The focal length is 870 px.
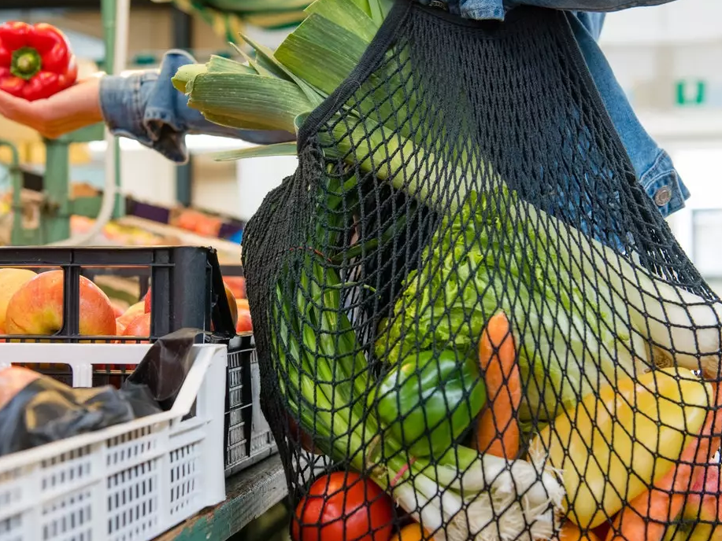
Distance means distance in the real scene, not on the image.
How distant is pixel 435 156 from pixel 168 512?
41cm

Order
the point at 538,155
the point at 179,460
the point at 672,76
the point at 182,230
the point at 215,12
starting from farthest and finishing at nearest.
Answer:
the point at 672,76 > the point at 182,230 > the point at 215,12 > the point at 538,155 > the point at 179,460

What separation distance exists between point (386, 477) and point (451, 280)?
0.64ft

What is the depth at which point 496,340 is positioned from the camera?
0.79 metres

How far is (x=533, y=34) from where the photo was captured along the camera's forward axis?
96 centimetres

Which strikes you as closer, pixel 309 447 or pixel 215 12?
pixel 309 447

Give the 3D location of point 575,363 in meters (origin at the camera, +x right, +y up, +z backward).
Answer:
(0.20, -0.09, -0.82)

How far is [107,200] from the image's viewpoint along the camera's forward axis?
2210mm

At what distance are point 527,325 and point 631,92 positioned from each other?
632 centimetres

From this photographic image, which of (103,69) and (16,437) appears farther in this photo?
(103,69)

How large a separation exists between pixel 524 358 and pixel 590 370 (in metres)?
0.07

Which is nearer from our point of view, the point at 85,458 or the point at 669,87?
the point at 85,458

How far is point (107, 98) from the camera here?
1.33 meters

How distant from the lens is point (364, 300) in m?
0.80

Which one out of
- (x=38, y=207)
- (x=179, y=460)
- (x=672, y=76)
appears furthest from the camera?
(x=672, y=76)

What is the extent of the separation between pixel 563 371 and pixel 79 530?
0.44 metres

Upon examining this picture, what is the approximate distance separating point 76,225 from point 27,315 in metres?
2.73

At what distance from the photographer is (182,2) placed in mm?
2849

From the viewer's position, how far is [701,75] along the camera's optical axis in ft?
21.6

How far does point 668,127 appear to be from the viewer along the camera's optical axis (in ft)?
21.6

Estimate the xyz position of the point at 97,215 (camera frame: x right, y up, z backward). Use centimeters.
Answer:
(-75, 15, -242)

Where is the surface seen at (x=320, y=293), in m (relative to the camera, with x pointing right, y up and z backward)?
(-0.04, -0.02, -0.88)

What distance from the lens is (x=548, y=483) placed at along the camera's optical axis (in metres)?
0.78
